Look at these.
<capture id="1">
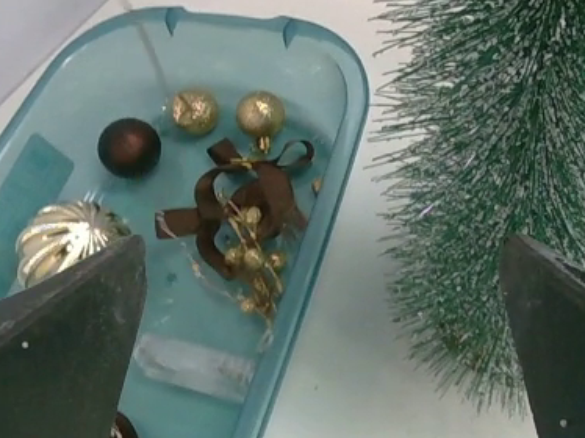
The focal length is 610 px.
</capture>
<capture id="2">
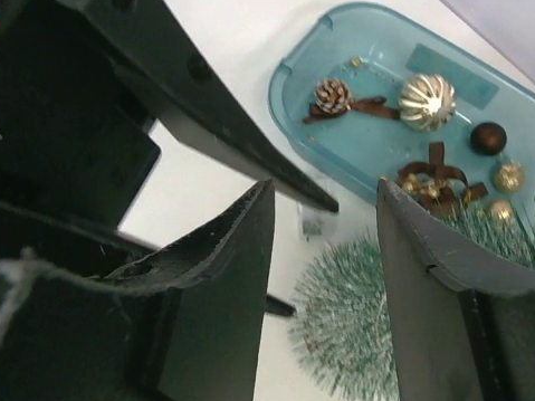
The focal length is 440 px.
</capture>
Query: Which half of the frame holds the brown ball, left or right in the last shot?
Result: right
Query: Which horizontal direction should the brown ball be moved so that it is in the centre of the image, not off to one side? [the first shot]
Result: right
